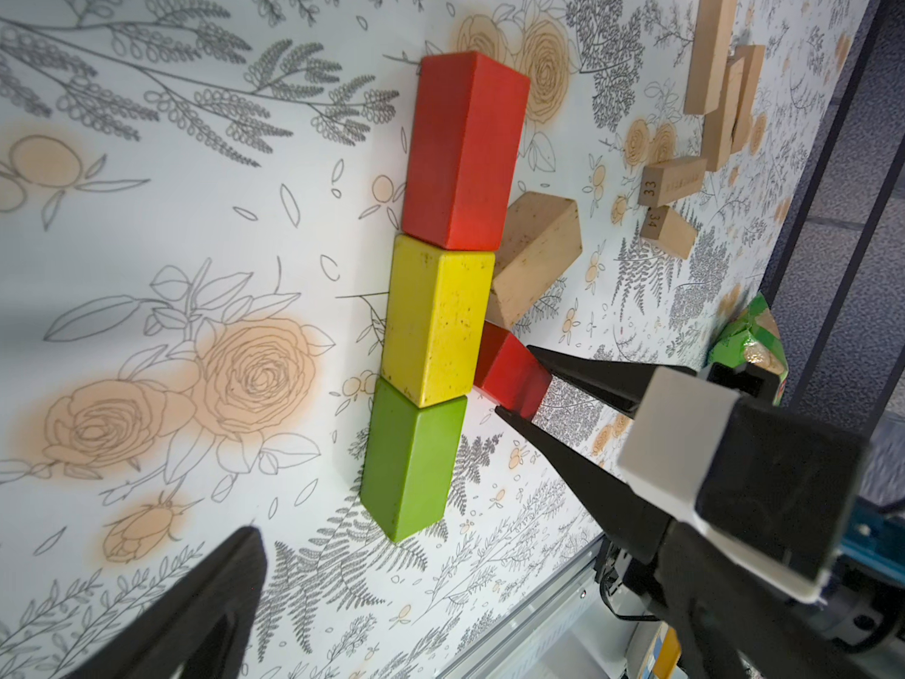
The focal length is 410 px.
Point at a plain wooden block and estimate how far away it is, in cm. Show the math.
Position in the image: (538, 251)
Opposite edges: (521, 316), (554, 196)
Apparent size = √((554 − 521)² + (316 − 196)²) = 124 px
Actual size ≈ 5.7 cm
Depth = focal length × actual size ÷ apparent size = 410 × 5.7 ÷ 124 = 18.8 cm
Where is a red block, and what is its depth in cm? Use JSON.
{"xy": [473, 95], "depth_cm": 13.2}
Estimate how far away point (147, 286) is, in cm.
11.4
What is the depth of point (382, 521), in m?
0.181
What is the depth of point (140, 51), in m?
0.099
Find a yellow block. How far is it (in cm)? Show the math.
Position in the image: (437, 305)
Opposite edges: (418, 406), (444, 250)
Apparent size = √((444 − 418)² + (406 − 250)²) = 158 px
Actual size ≈ 5.8 cm
Depth = focal length × actual size ÷ apparent size = 410 × 5.8 ÷ 158 = 15.1 cm
